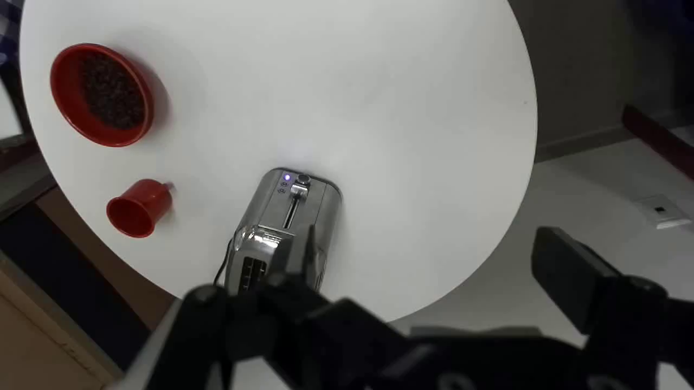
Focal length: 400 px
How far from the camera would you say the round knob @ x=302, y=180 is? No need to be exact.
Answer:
669 mm.
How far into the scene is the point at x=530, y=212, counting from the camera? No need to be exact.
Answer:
1116 mm.
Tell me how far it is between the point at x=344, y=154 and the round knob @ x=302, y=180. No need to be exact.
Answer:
84 mm.
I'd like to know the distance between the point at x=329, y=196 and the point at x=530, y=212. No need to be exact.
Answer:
699 mm.
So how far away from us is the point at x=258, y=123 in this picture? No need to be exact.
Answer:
677 mm.
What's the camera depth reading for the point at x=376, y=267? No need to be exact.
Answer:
812 mm.
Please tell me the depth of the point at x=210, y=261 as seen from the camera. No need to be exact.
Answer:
876 mm.
